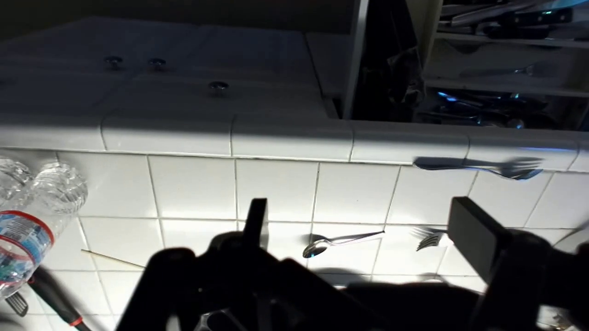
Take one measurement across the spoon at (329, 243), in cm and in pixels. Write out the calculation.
Physical span ≈ 10.7 cm
Endpoints: (303, 251), (370, 232)
Apparent span = √((370 - 303)² + (251 - 232)²) = 70 px
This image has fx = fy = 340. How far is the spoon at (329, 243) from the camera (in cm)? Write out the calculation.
Depth = focal length × physical span / apparent span = 340 × 10.7 / 70 = 52.0 cm
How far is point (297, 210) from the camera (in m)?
0.491
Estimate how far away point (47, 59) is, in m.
0.643
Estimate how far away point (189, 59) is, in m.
0.740
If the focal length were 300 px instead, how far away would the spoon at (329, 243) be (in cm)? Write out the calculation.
Depth = focal length × physical span / apparent span = 300 × 10.7 / 70 = 45.9 cm
